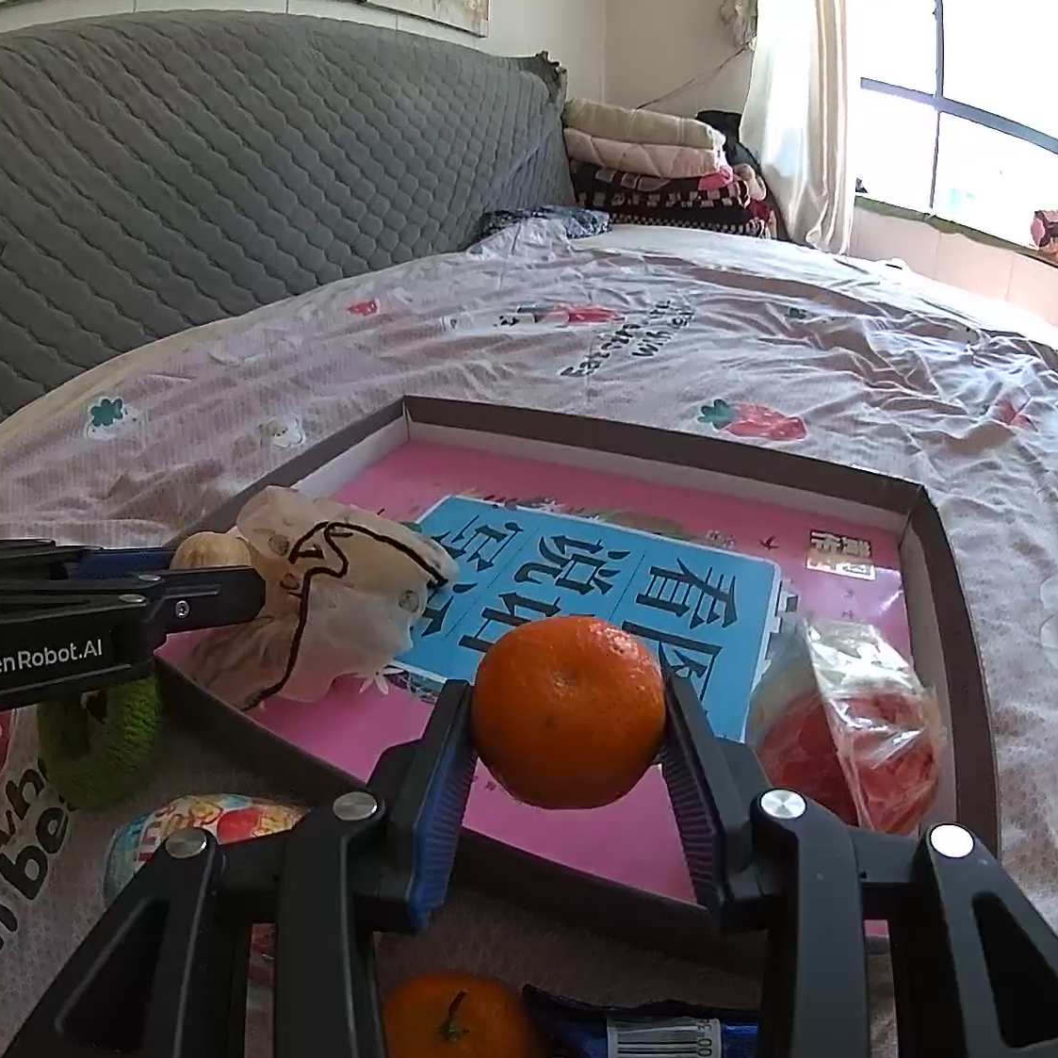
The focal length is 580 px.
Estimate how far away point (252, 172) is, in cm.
65.8
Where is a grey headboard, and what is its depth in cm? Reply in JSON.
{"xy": [154, 170], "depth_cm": 50.8}
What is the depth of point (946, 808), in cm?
12.7
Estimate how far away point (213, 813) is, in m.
0.095
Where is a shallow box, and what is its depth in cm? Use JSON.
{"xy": [935, 541], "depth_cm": 21.8}
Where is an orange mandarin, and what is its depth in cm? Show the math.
Location: (568, 709)
Edges: (470, 712), (665, 712)
Apparent span = 665 − 470 = 195 px
Actual span ≈ 3.6 cm
Distance = focal length × actual span ÷ apparent span = 580 × 3.6 ÷ 195 = 10.7 cm
